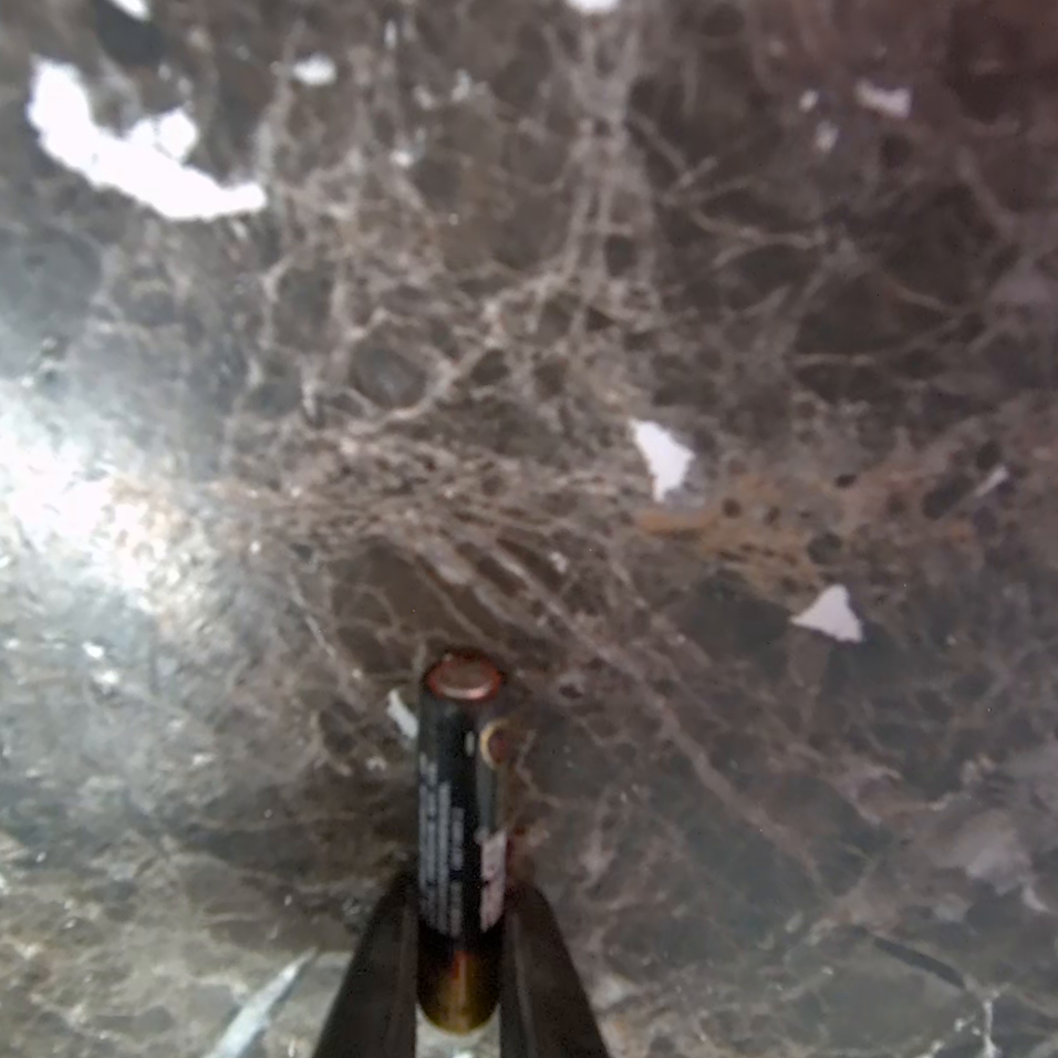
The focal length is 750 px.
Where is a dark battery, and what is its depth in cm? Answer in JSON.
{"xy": [466, 746], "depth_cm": 8.0}
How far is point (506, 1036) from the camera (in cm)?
7.9
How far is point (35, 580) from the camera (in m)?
0.080
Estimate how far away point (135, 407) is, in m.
0.075
